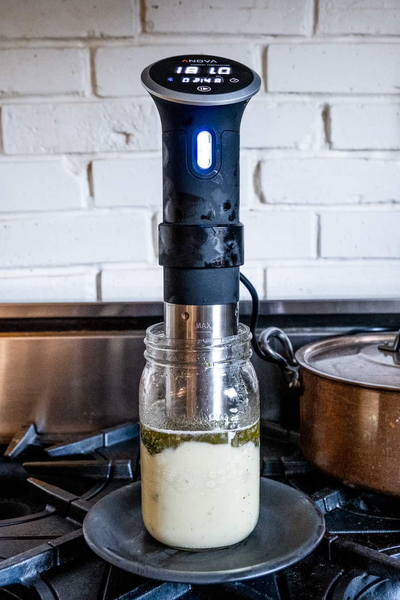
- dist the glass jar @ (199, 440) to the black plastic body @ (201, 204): 7.3 inches.
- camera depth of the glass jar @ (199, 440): 27.4 inches.
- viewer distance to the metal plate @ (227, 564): 26.2 inches.
